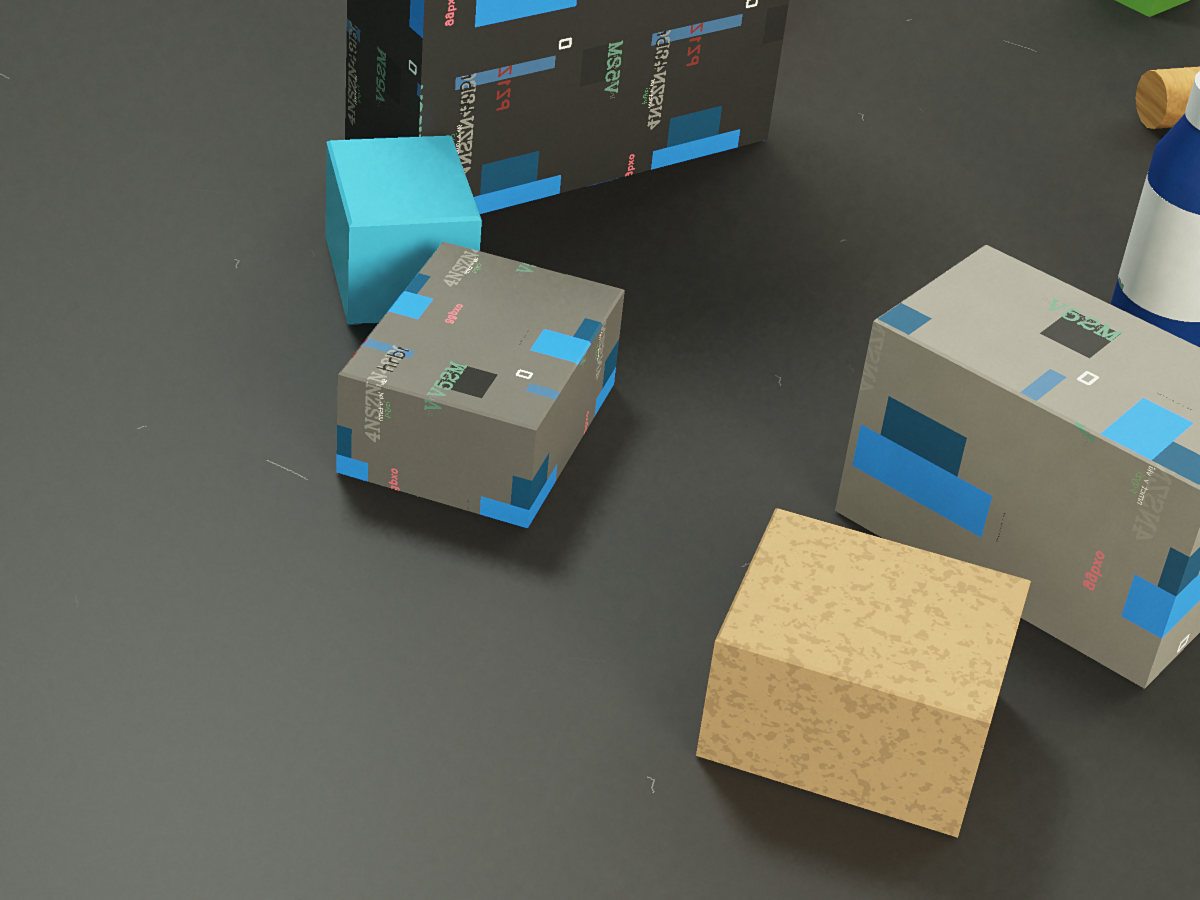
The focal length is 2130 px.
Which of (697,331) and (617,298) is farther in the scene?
(697,331)

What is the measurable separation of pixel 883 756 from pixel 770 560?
0.063 meters

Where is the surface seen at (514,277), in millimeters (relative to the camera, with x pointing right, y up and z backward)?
(-28, 57, -707)

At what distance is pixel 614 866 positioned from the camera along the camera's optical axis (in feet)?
1.845

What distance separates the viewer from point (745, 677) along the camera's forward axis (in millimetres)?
573

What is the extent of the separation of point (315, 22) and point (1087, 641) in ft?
1.512

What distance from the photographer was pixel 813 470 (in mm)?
705

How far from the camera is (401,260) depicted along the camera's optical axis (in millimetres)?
734

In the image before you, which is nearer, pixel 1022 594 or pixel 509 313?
pixel 1022 594

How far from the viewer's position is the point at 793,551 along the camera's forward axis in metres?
0.600

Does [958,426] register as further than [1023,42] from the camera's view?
No

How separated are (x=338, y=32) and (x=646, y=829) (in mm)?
463

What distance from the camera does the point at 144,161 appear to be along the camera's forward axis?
0.821 meters

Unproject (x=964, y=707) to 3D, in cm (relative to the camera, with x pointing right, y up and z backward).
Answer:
(9.5, -6.7, -55.6)

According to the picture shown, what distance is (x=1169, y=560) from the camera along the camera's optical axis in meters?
0.607

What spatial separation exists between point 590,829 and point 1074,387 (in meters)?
0.192

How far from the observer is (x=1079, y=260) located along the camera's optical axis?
2.703 feet
